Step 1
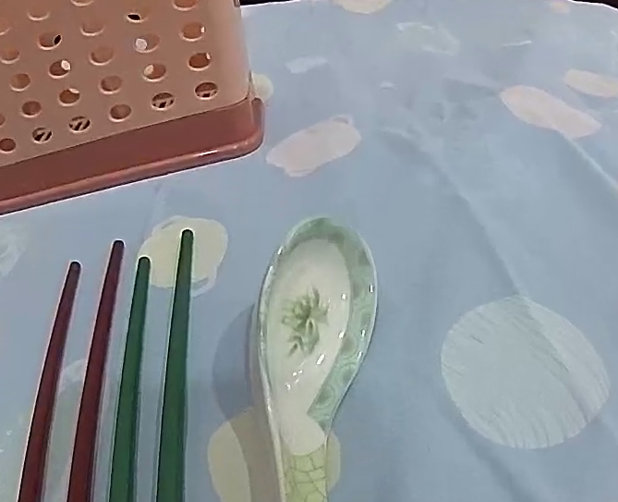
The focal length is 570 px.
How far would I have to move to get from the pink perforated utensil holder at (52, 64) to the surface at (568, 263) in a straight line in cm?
~21 centimetres
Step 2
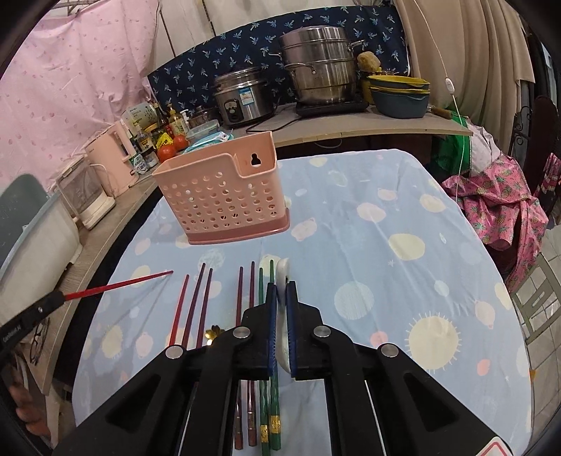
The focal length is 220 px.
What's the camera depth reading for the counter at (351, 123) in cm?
~61 centimetres
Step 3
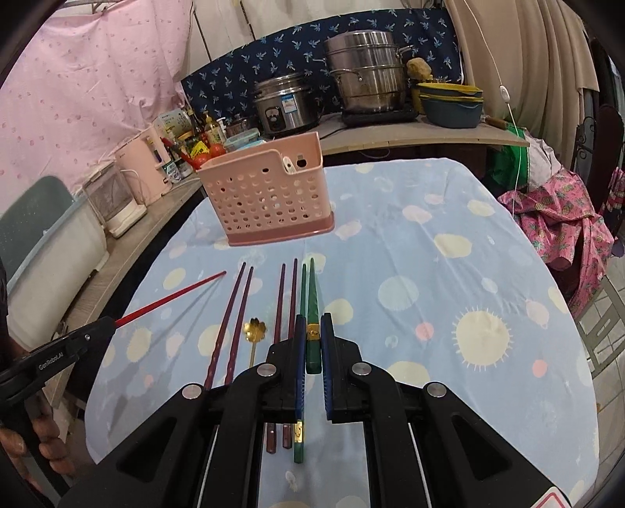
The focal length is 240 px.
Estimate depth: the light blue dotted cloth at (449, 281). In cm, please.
~25 centimetres
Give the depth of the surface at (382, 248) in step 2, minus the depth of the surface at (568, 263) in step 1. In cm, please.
10 centimetres
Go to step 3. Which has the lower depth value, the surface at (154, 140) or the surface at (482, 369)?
The surface at (482, 369)
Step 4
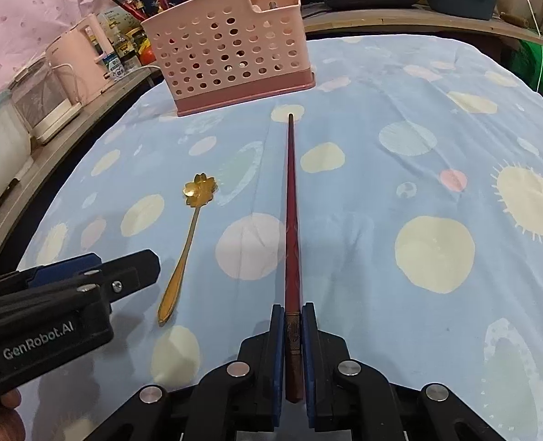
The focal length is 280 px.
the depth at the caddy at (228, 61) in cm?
~29 centimetres
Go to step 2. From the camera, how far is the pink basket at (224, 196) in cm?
~30 centimetres
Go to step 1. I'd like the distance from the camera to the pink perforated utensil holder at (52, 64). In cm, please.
~22 centimetres
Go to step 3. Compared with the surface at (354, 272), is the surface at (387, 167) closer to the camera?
No
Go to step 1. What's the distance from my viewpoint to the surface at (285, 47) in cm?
~36 centimetres
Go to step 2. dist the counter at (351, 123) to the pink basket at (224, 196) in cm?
~53 centimetres
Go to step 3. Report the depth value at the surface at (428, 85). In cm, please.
~59 centimetres
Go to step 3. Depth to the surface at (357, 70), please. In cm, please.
~60 centimetres
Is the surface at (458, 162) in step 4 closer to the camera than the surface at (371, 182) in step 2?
Yes
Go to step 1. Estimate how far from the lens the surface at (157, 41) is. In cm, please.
~22 centimetres
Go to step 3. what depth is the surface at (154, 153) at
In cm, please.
~64 centimetres
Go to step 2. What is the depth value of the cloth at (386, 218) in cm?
~31 centimetres
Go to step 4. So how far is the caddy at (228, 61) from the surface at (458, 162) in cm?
~26 centimetres
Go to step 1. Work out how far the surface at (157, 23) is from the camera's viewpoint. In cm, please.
~22 centimetres
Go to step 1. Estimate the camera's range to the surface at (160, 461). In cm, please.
~14 centimetres
